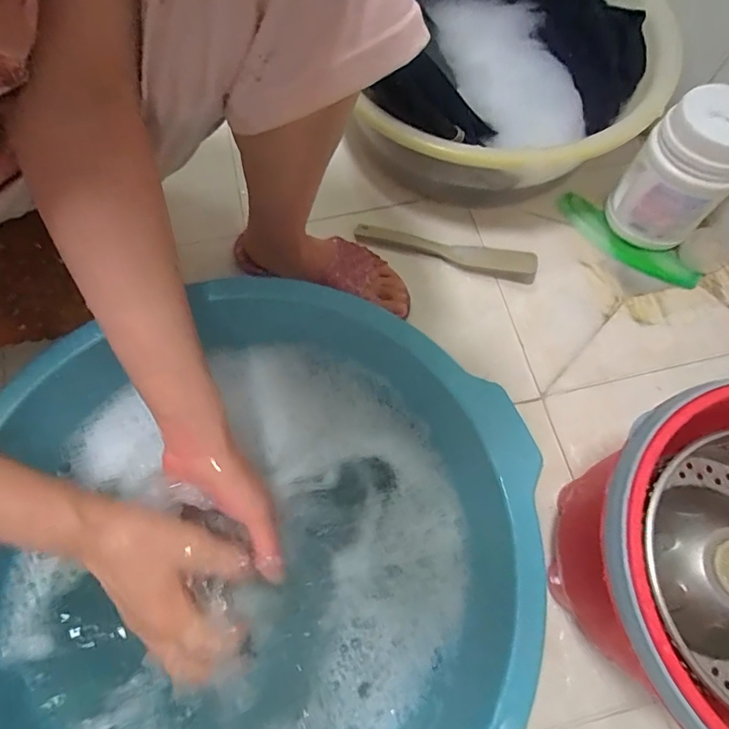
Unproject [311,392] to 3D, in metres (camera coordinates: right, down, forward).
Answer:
(-0.049, 0.025, 0.429)

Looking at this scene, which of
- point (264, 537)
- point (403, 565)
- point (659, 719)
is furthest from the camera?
point (659, 719)

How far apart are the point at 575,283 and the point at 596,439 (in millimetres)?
206

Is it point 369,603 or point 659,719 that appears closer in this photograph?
point 369,603

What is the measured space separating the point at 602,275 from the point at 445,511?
40.4 cm

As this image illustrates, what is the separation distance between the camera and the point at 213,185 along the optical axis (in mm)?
630

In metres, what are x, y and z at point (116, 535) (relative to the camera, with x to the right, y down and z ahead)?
(-0.154, 0.106, 0.290)

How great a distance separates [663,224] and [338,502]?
0.50 meters

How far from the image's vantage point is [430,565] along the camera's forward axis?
37.0cm

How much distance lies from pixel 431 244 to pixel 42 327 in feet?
1.49

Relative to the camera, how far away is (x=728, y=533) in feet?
1.16

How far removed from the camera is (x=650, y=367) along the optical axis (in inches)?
21.90

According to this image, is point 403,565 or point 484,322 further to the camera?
point 484,322

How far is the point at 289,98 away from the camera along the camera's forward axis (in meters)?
0.28

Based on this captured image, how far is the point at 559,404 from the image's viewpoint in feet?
1.75

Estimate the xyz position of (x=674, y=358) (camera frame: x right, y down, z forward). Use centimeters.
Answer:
(36.8, -0.8, 55.5)

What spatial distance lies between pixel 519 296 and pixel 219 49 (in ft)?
1.47

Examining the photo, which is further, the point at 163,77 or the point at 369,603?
the point at 369,603

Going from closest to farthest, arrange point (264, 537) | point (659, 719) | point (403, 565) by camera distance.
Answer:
point (264, 537)
point (403, 565)
point (659, 719)

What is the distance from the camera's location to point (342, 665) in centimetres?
33.9

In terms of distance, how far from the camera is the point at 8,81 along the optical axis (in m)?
0.23

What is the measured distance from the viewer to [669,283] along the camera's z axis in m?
0.60

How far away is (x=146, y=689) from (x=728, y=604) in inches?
16.97
